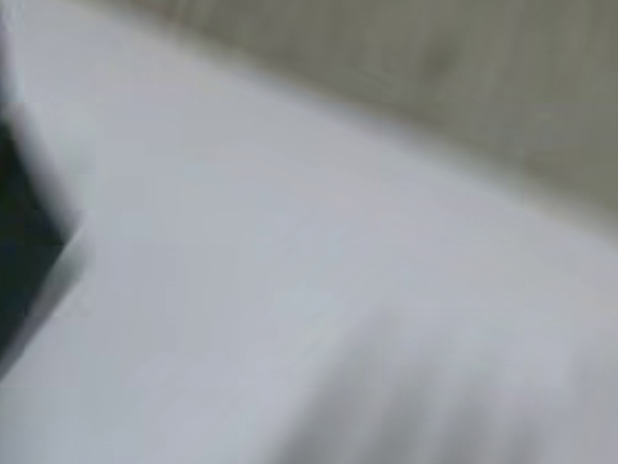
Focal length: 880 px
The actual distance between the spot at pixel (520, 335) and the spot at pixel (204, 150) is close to 228 millimeters.
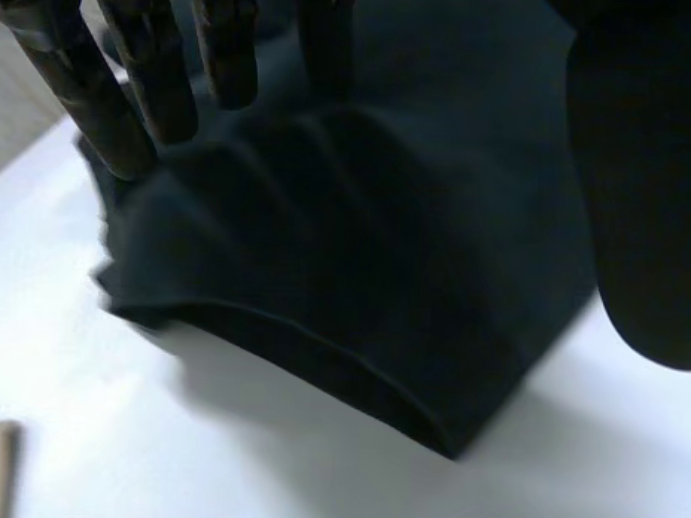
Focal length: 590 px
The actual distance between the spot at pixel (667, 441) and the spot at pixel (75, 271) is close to 340 millimeters.
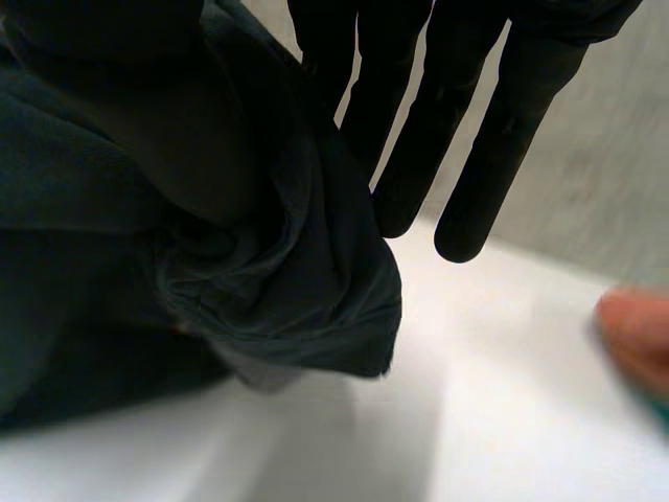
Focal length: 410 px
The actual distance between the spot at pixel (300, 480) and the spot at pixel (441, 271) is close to 338 millimeters.
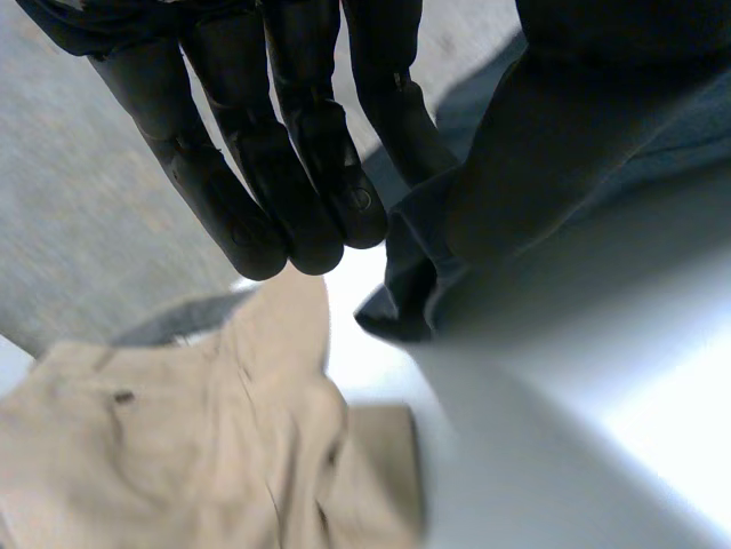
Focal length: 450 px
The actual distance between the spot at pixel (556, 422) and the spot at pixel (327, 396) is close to 135 millimeters.
